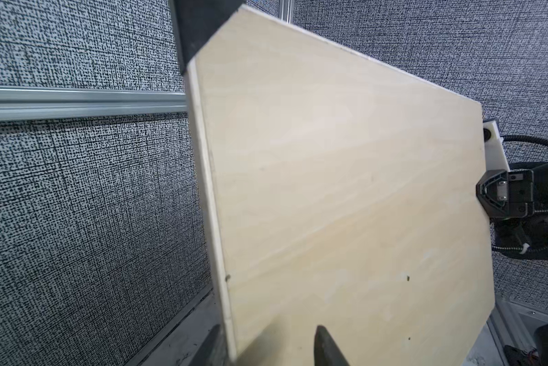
Query: What planar move lines the claw up with the pale board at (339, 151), no forward motion? Give it in centimeters.
Result: Right 4.2 centimetres, up 5.5 centimetres.
Query: How far forward must the end effector still travel before its fingertips draw even with the pale board? Give it in centimeters.
Result: 6.6 centimetres.
